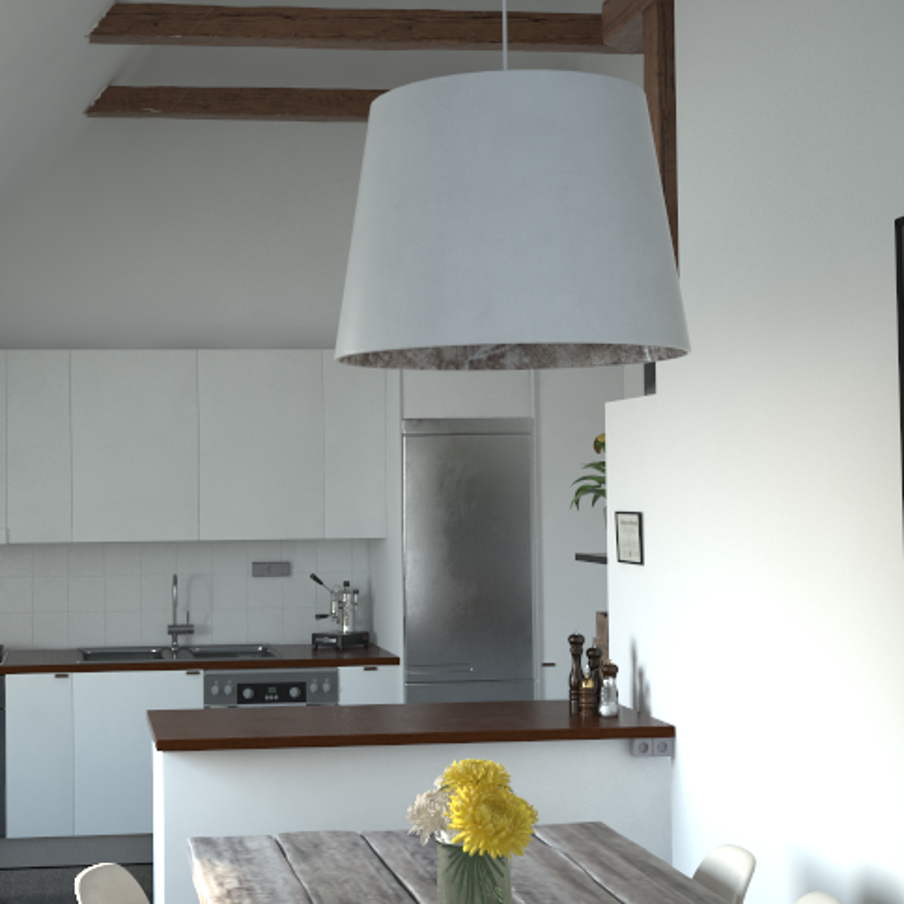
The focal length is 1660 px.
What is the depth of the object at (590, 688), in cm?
563.3
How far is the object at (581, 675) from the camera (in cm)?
571.9
